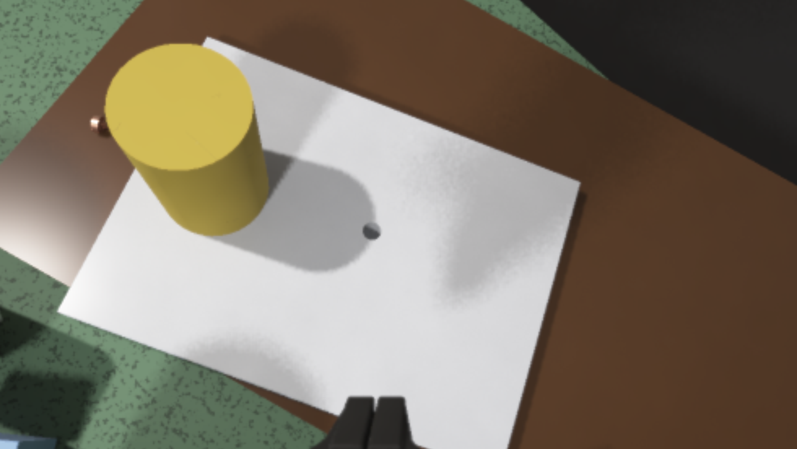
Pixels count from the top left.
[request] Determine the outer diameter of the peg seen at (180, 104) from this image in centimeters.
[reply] 4.5 centimeters
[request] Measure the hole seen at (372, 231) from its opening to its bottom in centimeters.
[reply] 0.9 centimeters
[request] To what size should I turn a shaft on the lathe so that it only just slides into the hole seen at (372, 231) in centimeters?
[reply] 0.8 centimeters
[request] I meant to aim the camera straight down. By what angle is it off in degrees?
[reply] 20°
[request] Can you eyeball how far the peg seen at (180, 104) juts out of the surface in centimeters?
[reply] 6.8 centimeters
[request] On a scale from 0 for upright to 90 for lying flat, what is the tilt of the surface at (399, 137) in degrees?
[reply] 90°
